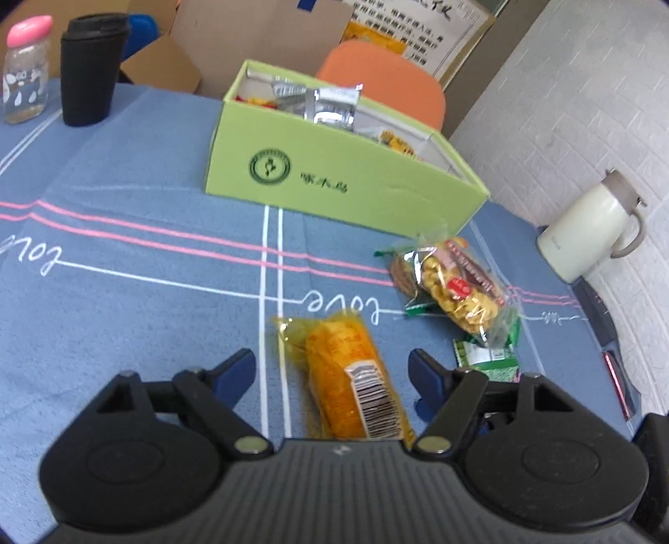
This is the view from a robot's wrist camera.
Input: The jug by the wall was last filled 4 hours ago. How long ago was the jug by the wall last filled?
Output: 4 hours ago
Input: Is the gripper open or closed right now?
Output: open
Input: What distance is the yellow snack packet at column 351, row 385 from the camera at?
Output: Approximately 144 mm.
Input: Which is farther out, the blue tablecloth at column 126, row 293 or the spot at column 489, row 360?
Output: The spot at column 489, row 360 is deeper.
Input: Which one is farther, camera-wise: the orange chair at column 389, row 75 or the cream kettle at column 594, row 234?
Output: That's the orange chair.
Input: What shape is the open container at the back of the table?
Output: It's a long rectangular box.
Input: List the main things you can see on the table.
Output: box, snack packets, bottle, black cup, jug, tablecloth
